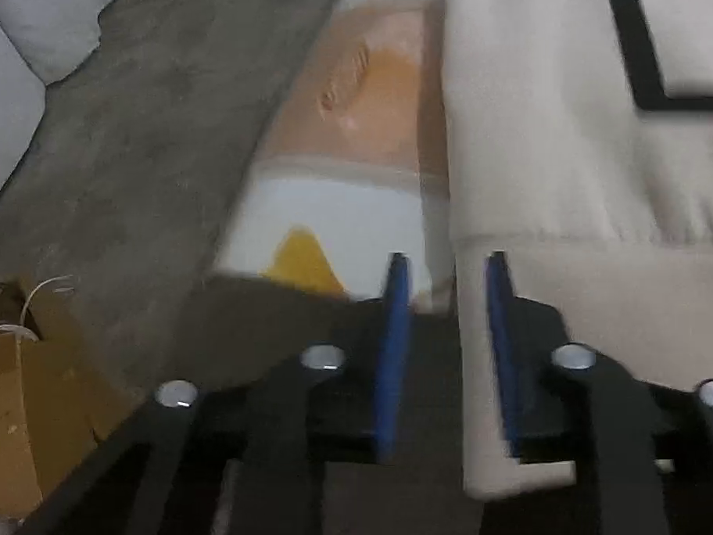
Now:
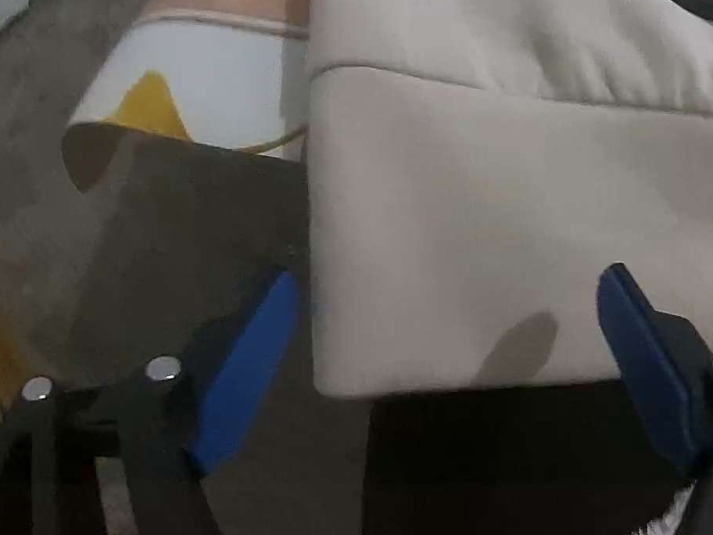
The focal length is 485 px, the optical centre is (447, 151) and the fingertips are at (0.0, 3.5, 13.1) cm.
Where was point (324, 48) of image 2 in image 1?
[468, 217]
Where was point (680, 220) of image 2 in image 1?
out of view
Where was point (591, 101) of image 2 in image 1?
[695, 244]
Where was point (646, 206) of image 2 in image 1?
out of view
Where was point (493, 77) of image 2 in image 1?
[614, 231]
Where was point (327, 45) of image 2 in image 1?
[472, 214]
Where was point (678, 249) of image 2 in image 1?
out of view
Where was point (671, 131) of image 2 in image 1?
out of view
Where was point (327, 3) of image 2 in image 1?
[466, 167]
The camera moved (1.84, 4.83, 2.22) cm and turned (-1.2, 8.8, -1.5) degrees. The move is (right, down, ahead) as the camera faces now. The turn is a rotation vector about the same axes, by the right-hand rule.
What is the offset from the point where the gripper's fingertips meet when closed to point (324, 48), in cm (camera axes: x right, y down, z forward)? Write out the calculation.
Same point in image 1: (468, 217)
Lens distortion: small
Corrected for the turn = (468, 217) rotated by (1.2, -8.8, 1.5) degrees = (392, 207)
Disparity in y = 207 - 48 = 159 px
Pixels from centre = 207 - 151 = 56 px
Depth = (focal length × move down - pixels from centre × move ahead) / disparity = (485 × 4.83 - 56 × 2.22) / 159 = (2342.55 - 124.32) / 159 = 2218.23 / 159 = 14.0 cm
Right of the camera ≈ -3.7 cm
Down from the camera ≈ -3.1 cm
Offset = (right, down, depth) - fingertips = (-3.7, -3.1, 14.0) - (0.0, 3.5, 13.1) = (-3.7, -6.6, 0.9) cm
Between the fingers? no
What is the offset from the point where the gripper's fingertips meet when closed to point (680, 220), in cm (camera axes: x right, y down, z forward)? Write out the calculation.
Same point in image 1: out of view, so can't triangulate
Depth ≈ 13.8 cm
Right of the camera ≈ 7.3 cm
Down from the camera ≈ 2.2 cm
Offset = (right, down, depth) - fingertips = (7.3, 2.2, 13.8) - (0.0, 3.5, 13.1) = (7.3, -1.3, 0.7) cm
Between the fingers? no
